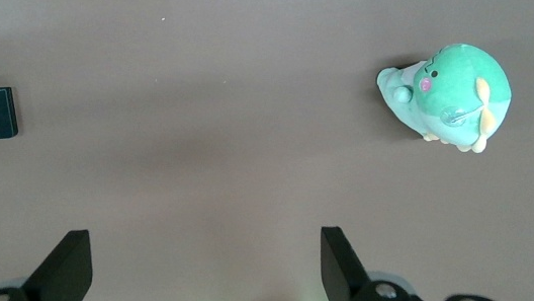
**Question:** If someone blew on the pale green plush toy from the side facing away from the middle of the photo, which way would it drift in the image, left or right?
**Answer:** left

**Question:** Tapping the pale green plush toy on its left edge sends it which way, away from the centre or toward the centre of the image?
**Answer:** away from the centre

